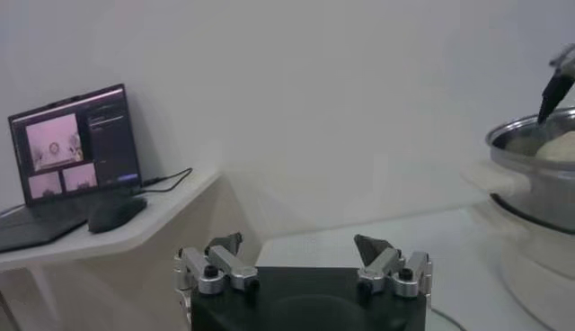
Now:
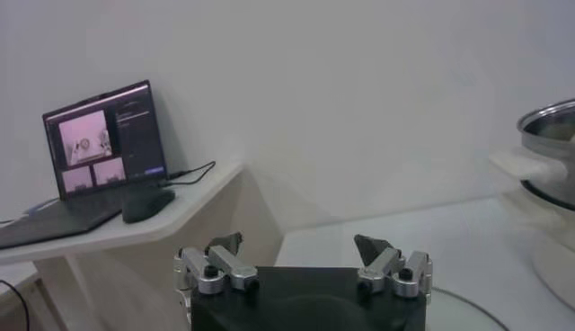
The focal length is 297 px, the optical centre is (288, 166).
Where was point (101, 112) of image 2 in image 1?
[72, 116]
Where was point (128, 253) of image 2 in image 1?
[98, 262]
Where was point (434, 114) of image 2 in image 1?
[410, 125]
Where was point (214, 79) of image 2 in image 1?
[192, 85]
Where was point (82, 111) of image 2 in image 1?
[51, 114]
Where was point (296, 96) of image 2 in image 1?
[275, 104]
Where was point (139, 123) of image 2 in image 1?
[113, 128]
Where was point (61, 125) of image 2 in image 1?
[28, 128]
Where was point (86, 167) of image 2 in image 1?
[55, 173]
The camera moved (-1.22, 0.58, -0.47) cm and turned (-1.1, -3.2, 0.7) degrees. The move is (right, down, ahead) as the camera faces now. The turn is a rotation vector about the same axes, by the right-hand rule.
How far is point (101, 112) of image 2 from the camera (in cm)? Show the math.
In image 1: (72, 116)
Lens distortion: small
With the camera's turn undone = (72, 116) rotated by (1.1, 3.2, -0.7) degrees = (95, 115)
Parallax in x = 95 - 101 = -6 px, too small to triangulate
Depth by eye ~ 74.7 cm
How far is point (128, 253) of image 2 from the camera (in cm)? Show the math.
In image 1: (98, 262)
Lens distortion: small
With the camera's turn undone = (98, 262) rotated by (1.1, 3.2, -0.7) degrees = (123, 255)
Parallax in x = 123 - 128 = -5 px, too small to triangulate
Depth by eye ~ 89.6 cm
